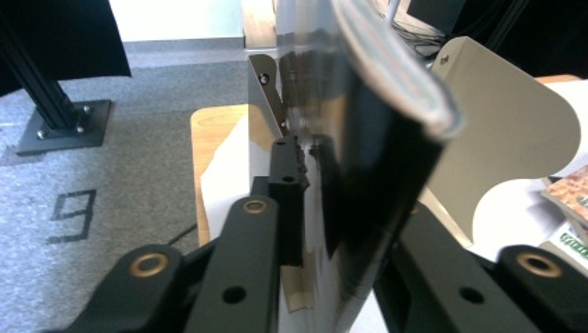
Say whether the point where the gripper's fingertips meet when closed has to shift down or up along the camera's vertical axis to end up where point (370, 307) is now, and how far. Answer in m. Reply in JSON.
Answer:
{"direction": "down", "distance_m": 0.123}

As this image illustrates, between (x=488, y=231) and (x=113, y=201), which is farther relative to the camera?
(x=113, y=201)

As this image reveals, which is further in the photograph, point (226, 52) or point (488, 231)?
point (226, 52)

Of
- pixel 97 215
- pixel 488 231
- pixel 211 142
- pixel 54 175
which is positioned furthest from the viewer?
pixel 54 175

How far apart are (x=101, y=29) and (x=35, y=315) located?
0.927 metres

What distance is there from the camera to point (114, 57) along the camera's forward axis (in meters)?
1.143

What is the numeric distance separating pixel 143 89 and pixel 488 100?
154.4 centimetres

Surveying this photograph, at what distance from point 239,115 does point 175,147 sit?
0.890m

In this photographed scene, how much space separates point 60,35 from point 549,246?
4.559 feet

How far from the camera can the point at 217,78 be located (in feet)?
5.199

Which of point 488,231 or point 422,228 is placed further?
point 488,231

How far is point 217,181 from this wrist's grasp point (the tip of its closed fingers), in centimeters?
26.8

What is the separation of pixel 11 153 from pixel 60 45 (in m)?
0.481

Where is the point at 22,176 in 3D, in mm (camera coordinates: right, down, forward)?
(-994, 39, 1096)

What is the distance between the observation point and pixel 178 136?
1292mm

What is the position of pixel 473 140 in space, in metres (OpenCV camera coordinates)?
(0.179, -0.026, 0.298)

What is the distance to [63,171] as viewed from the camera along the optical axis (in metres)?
1.128

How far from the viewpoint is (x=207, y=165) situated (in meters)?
0.389

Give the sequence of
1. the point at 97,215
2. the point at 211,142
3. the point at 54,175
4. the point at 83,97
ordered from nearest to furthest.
the point at 211,142 → the point at 97,215 → the point at 54,175 → the point at 83,97

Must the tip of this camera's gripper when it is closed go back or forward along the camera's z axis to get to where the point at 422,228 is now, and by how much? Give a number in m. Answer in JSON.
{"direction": "back", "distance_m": 0.046}

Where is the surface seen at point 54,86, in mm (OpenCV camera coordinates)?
(-899, -300, 1122)

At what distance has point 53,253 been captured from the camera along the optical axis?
0.931m

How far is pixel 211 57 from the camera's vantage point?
169.1cm

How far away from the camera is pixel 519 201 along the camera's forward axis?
1.228 ft

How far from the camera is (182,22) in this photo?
1594 millimetres

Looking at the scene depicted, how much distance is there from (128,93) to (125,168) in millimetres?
482

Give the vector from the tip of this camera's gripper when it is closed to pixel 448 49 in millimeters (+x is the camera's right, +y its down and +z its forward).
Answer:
(138, -119, 171)
